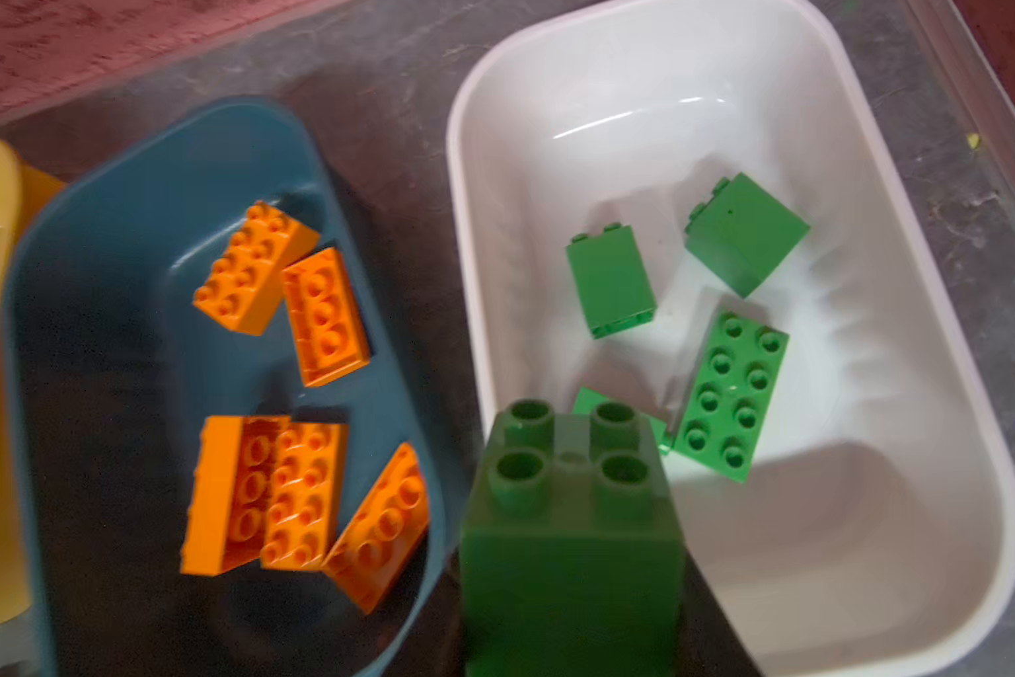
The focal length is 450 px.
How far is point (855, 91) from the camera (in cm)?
17.0
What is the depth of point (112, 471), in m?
0.210
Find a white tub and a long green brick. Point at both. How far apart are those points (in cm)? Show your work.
White tub: at (860, 555), depth ≈ 17.7 cm
Long green brick: at (573, 546), depth ≈ 6.3 cm
Gap across the image ≈ 13.4 cm
Depth gap = 17.7 - 6.3 = 11.4 cm
Straight-line distance = √(gap across the image² + depth gap²) = √(13.4² + 11.4²) = 17.6 cm
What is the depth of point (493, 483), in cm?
7.0
